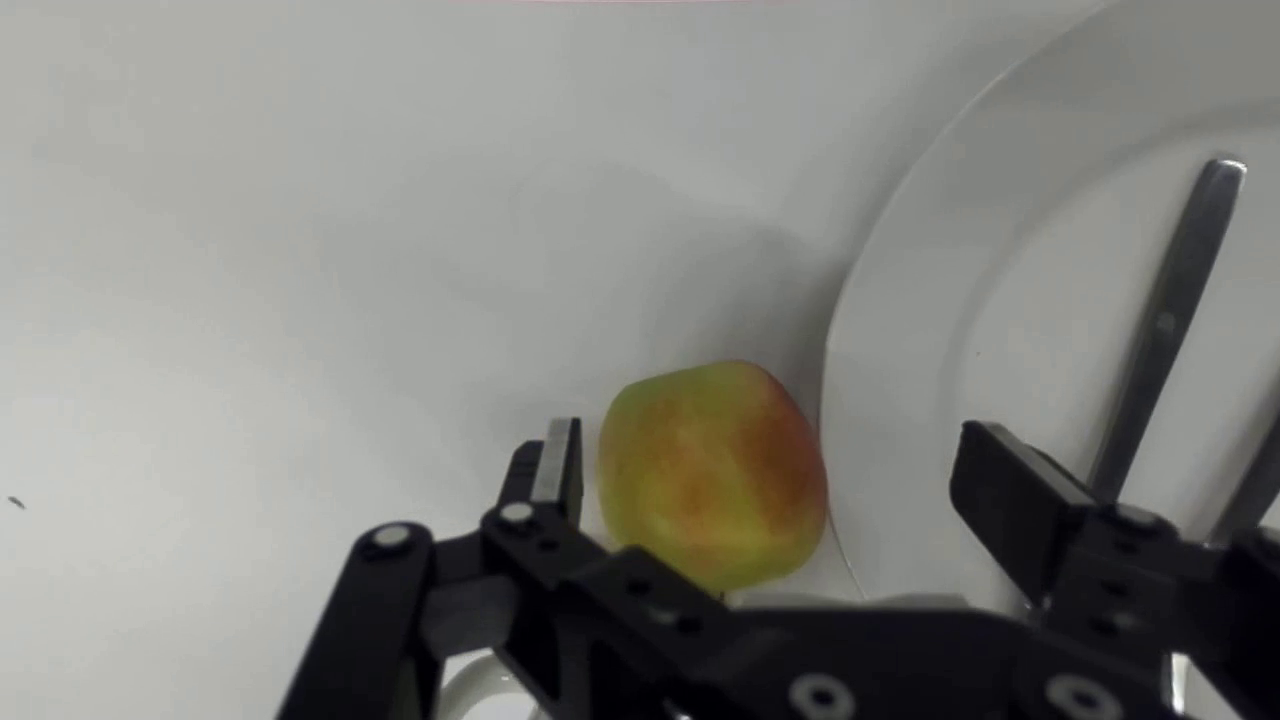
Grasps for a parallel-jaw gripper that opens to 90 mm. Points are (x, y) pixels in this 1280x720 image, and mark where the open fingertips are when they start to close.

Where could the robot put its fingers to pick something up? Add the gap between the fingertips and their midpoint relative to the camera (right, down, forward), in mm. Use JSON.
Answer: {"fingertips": [[1025, 415], [1190, 481]], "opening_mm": 58, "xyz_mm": [155, 29, 222]}

